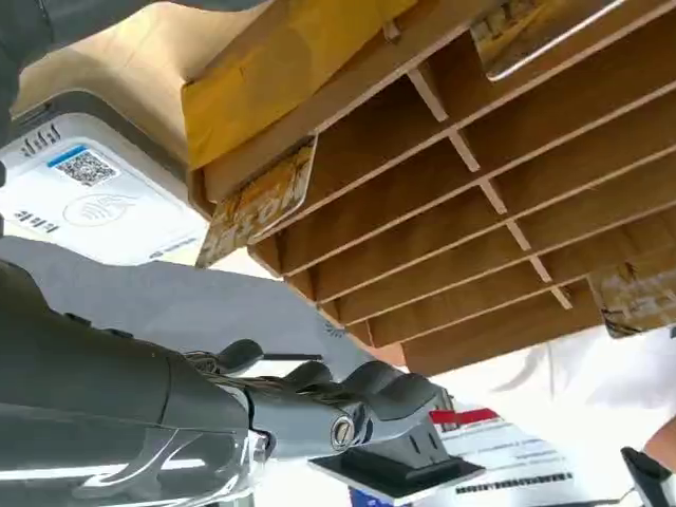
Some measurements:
Tell me whether the card at pixel (261, 202) is closer to the camera than the spot at pixel (495, 44).
A. No
B. Yes
Answer: A. No
How far is the spot at pixel (349, 313) located from the card at pixel (261, 202)?
A. 29 mm
B. 54 mm
C. 101 mm
D. 15 mm
Answer: C. 101 mm
Which of the spot at pixel (614, 245) or the spot at pixel (301, 128) is the shorter distance from the camera?
A. the spot at pixel (301, 128)
B. the spot at pixel (614, 245)
Answer: A. the spot at pixel (301, 128)
